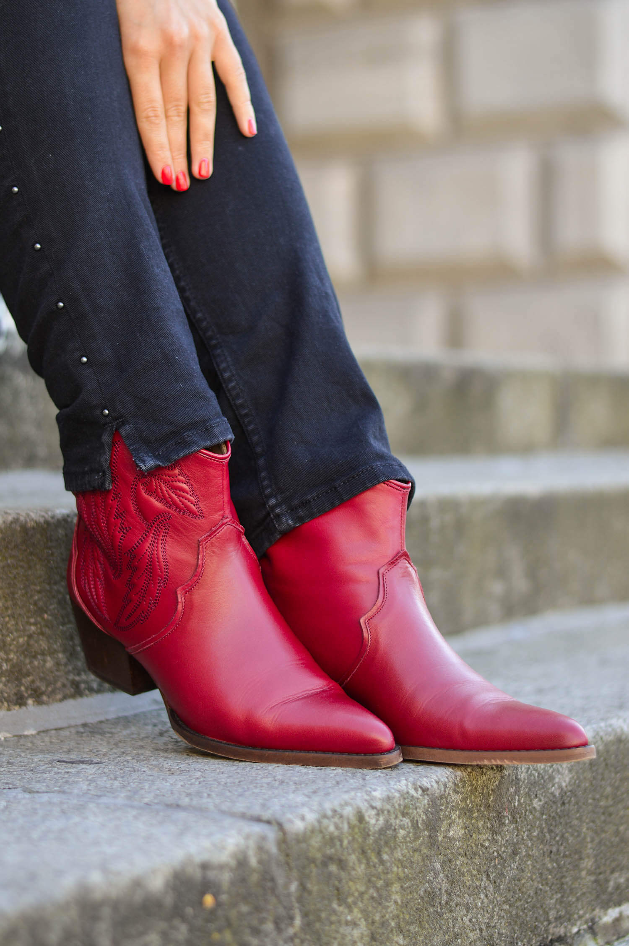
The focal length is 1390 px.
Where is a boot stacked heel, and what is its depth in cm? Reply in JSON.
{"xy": [111, 658], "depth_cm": 102.6}
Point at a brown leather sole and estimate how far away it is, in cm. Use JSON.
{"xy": [140, 681], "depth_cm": 101.7}
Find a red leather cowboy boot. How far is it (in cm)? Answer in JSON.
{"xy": [400, 642], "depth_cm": 95.7}
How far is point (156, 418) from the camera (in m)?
0.932
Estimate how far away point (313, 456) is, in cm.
99.2
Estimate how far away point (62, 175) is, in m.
0.942
